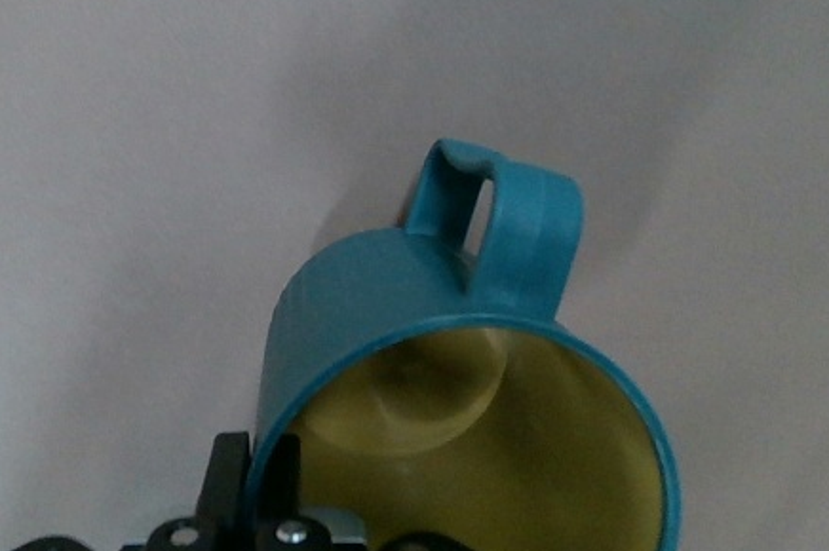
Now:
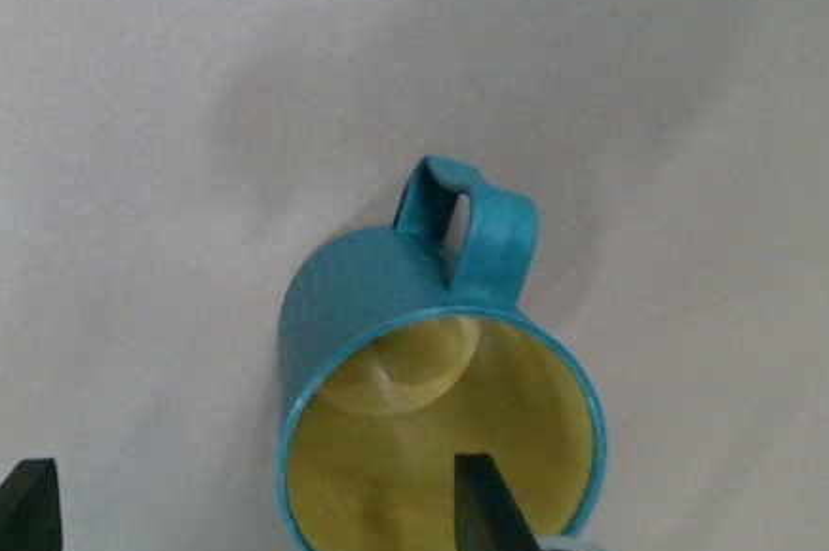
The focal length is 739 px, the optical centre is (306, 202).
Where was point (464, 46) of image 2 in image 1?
[513, 146]
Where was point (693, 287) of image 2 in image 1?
[751, 382]
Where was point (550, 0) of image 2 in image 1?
[603, 98]
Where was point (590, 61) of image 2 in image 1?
[644, 159]
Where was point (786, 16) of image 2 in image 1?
out of view
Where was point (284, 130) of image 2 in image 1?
[329, 232]
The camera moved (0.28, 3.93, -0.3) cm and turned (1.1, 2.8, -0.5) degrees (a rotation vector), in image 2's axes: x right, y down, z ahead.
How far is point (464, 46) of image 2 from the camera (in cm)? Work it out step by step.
Same point in image 1: (513, 146)
Lens distortion: small
Without the rotation = (513, 146) rotated by (-1.1, -2.8, 0.5) degrees = (475, 162)
Parallax in y = 162 − 46 = 116 px
Pixels from centre = 162 − 202 = -40 px
Depth = (focal length × move down − pixels from centre × move ahead) / parallax = (739 × 3.93 − (-40) × (-0.3)) / 116 = (2904.27 − 12) / 116 = 2892.27 / 116 = 24.9 cm
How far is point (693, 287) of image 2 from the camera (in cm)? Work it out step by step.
Same point in image 1: (751, 382)
Lens distortion: small
Without the rotation = (751, 382) rotated by (-1.1, -2.8, 0.5) degrees = (704, 396)
Parallax in y = 396 − 287 = 109 px
Pixels from centre = 396 − 202 = 194 px
Depth = (focal length × move down − pixels from centre × move ahead) / parallax = (739 × 3.93 − 194 × (-0.3)) / 109 = (2904.27 − (-58.2)) / 109 = 2962.47 / 109 = 27.2 cm
